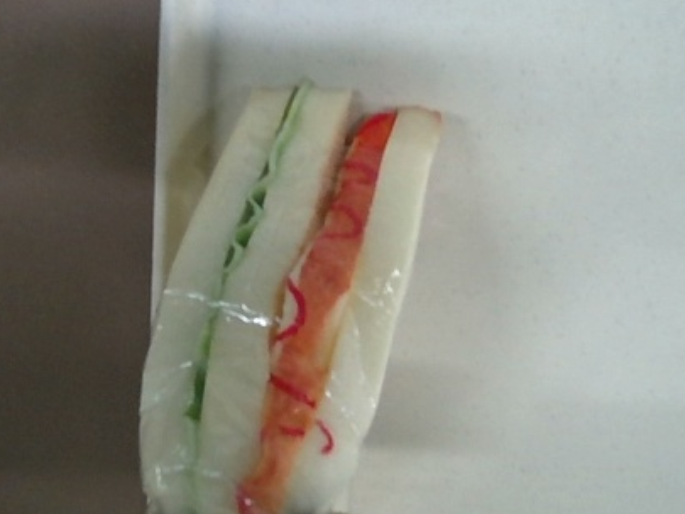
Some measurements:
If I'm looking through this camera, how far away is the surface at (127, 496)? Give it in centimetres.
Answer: The camera is 22.5 cm from the surface at (127, 496).
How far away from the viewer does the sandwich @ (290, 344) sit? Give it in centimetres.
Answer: About 12.1 cm.
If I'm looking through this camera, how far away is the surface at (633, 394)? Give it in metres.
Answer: Estimated at 0.193 m.
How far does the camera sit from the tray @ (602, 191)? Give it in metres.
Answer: Roughly 0.174 m.
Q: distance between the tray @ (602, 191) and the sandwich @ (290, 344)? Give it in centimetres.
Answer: The distance is about 10.1 cm.
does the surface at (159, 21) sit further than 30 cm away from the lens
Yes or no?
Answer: No.
